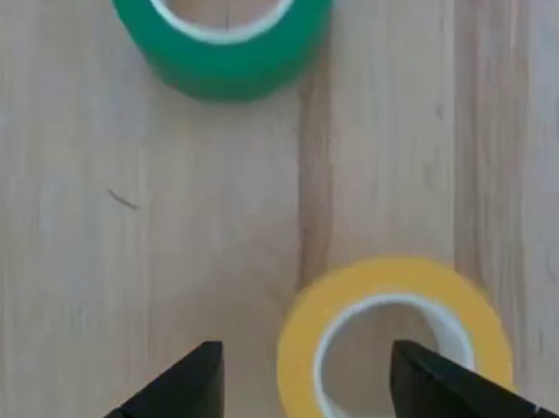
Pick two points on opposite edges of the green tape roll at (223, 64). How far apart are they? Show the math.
Actual span ≈ 5.1 cm
Edge pixels: (130, 32), (323, 32)
Apparent span = 323 - 130 = 193 px
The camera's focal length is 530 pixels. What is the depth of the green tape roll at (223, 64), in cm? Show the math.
Distance from the camera = focal length · actual span / apparent span = 530 · 5.1 / 193 = 14.0 cm
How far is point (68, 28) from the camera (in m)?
0.164
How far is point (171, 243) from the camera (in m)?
0.163
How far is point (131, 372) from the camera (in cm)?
16.3
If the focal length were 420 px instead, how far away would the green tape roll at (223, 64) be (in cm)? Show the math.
Distance from the camera = focal length · actual span / apparent span = 420 · 5.1 / 193 = 11.1 cm
